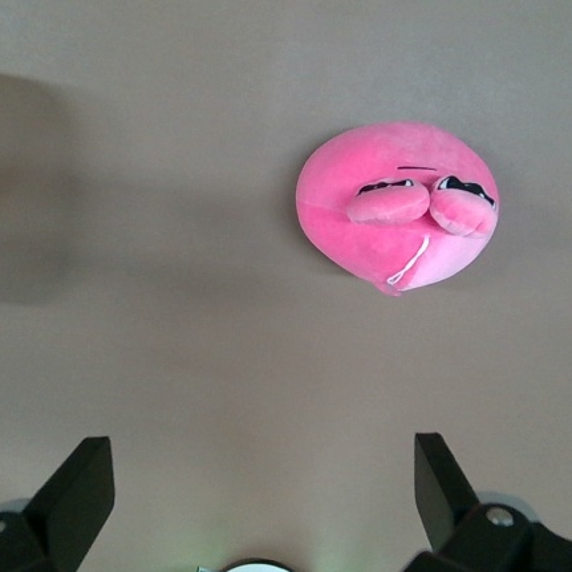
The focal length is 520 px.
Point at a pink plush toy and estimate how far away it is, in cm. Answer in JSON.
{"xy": [396, 198], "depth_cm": 38.4}
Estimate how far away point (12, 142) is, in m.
0.549
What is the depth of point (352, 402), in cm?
60.5
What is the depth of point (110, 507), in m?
0.155
